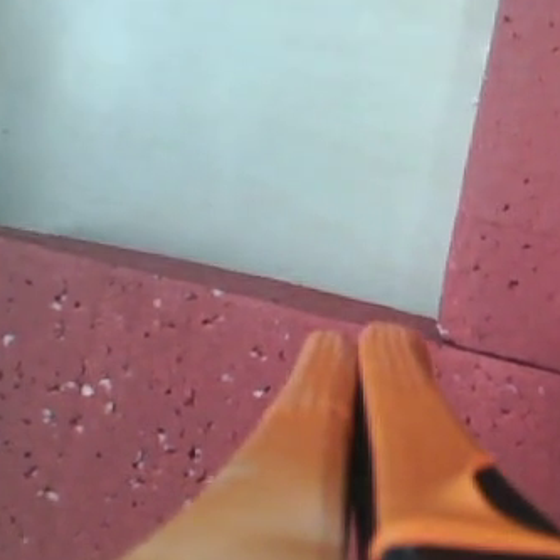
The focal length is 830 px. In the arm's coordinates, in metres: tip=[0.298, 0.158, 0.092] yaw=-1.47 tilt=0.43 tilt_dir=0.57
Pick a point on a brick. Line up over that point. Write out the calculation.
Brick: pixel (83, 426)
Where the gripper would land: (433, 297)
Error right in the picture ≈ -0.073 m
Error up in the picture ≈ -0.025 m
Picture right, in the arm's axes = (cos(yaw), sin(yaw)) = (cos(-1.47), sin(-1.47)) = (0.101, -0.995)
Picture up, in the arm's axes = (-sin(yaw), cos(yaw)) = (0.995, 0.101)
Move = error right · picture right + error up · picture up = -0.073 · (0.101, -0.995) + (-0.025) · (0.995, 0.101) = (-0.032, 0.070) m
New position = tip + move = (0.298, 0.158) + (-0.032, 0.070) = (0.266, 0.228) m
Distance to move = √((-0.032)² + 0.070²) = 0.077 m
Lined up already (within 0.02 m)? 0.077 ≥ 0.02, so no
